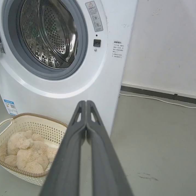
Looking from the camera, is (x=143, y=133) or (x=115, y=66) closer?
(x=115, y=66)

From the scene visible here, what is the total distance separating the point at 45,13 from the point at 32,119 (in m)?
0.54

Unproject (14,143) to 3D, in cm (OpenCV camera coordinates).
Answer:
(-34.2, 18.5, 50.7)

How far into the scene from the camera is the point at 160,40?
2.757ft

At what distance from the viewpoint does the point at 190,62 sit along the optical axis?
874mm

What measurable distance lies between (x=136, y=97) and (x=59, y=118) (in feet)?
2.08

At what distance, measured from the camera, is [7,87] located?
61.2 cm

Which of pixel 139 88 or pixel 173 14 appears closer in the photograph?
pixel 173 14

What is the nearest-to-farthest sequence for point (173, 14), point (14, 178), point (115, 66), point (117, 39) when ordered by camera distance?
point (117, 39)
point (115, 66)
point (14, 178)
point (173, 14)

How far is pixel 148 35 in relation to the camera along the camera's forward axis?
0.84 meters

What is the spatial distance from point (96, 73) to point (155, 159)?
49.3 cm

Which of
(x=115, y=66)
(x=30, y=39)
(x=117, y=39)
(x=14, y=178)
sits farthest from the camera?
(x=30, y=39)

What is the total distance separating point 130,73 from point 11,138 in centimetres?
84.1

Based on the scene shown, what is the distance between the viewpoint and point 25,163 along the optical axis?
46.8cm

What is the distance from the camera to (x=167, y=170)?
1.996ft

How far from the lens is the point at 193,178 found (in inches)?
23.21

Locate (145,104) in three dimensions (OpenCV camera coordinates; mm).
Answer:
(332, 42, 983)

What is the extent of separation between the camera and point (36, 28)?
2.009ft

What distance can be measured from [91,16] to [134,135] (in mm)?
613

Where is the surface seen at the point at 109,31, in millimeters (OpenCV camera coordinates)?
(31, -186, 375)

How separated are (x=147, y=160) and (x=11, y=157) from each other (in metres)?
0.59

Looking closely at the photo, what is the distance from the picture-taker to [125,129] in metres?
0.78
